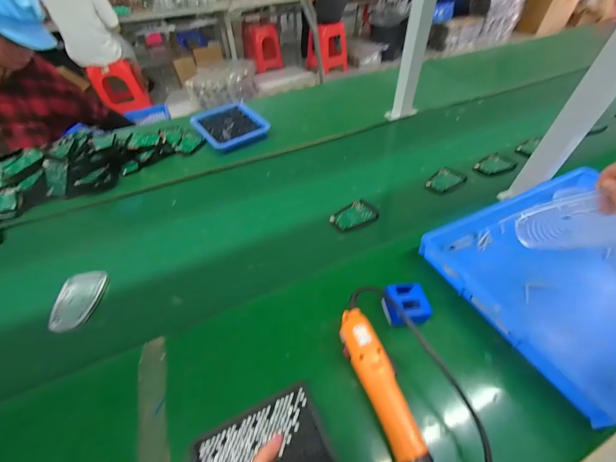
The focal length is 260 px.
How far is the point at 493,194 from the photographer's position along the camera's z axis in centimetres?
56.9

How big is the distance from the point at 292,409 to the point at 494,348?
0.910 feet

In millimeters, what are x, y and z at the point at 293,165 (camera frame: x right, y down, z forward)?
(-39, -171, 689)

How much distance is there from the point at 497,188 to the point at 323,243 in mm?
404

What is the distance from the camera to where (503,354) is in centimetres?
34.7

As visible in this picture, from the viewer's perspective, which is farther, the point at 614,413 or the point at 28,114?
the point at 28,114

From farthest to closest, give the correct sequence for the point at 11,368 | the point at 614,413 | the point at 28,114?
the point at 28,114
the point at 11,368
the point at 614,413

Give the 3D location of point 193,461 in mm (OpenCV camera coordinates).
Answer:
(-123, 247, 284)

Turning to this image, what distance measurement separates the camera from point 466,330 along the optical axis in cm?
39.2

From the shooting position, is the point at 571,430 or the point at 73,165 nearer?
the point at 571,430

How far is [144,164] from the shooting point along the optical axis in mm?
710

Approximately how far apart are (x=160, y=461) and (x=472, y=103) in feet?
3.79

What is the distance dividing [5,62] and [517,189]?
4.579ft

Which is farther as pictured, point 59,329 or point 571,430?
point 59,329

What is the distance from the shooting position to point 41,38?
0.79 metres

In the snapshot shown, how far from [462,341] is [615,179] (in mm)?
258

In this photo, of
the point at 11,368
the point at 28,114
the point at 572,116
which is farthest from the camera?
the point at 28,114

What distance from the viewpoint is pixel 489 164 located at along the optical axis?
639 millimetres

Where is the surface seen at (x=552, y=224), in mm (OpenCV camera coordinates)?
(297, -9, 322)

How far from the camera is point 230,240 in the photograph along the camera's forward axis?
53.5 cm

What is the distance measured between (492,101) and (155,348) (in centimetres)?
114.7

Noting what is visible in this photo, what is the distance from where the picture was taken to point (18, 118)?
3.046 ft

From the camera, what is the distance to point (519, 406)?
31.6 cm
